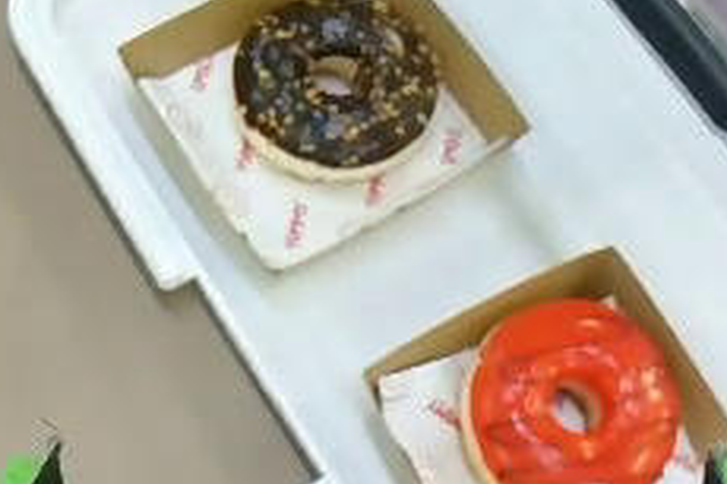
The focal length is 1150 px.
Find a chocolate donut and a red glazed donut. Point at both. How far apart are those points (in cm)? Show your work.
Chocolate donut: pixel (336, 74), depth ≈ 51.0 cm
Red glazed donut: pixel (573, 352), depth ≈ 45.7 cm
Difference across the image ≈ 15.2 cm
Depth difference = 51.0 − 45.7 = 5.3 cm
Straight-line distance = √(difference across the image² + depth difference²) = √(15.2² + 5.3²) = 16.1 cm
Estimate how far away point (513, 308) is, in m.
0.479
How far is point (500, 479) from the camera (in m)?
0.440
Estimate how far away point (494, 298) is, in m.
0.469
